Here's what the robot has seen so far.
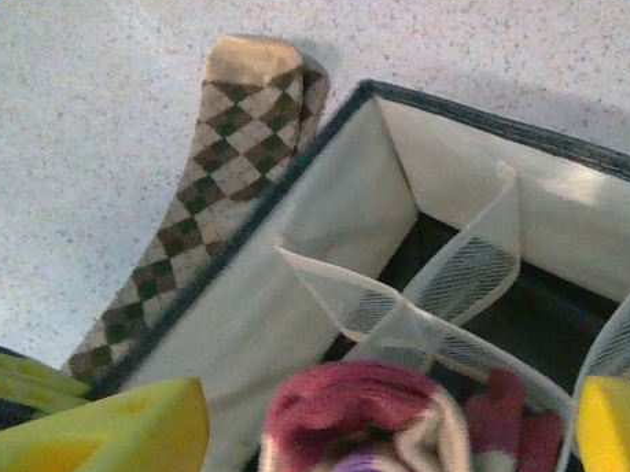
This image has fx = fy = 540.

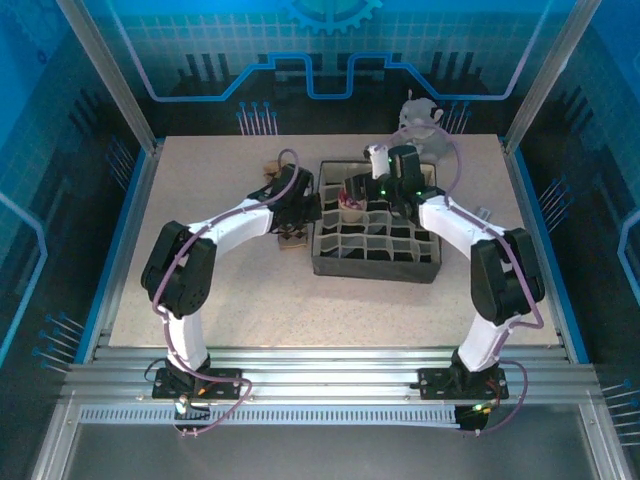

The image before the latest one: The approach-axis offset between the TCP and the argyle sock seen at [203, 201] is 9.1 in.
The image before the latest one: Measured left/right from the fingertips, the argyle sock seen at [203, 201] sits 4.5 in left.
